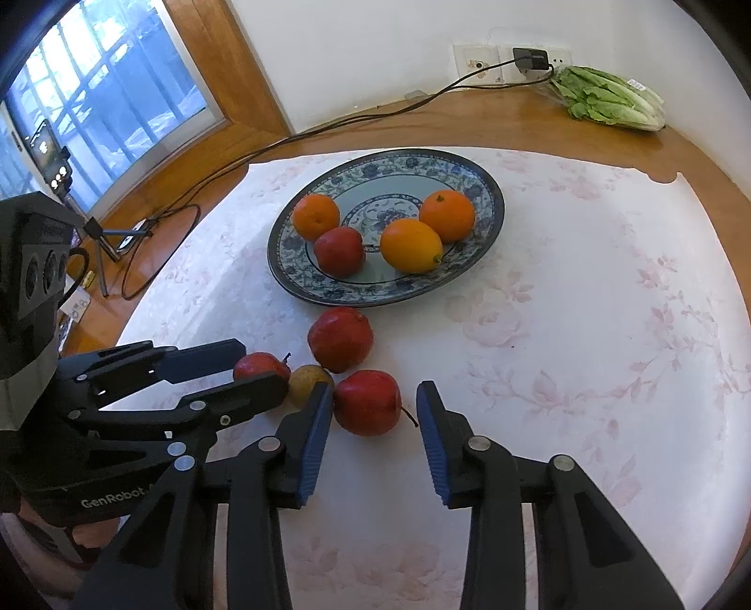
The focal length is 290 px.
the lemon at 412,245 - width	36 mm.
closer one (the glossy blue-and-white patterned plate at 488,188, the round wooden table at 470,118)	The glossy blue-and-white patterned plate.
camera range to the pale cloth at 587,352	121 mm.
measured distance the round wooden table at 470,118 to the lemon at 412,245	309 mm.
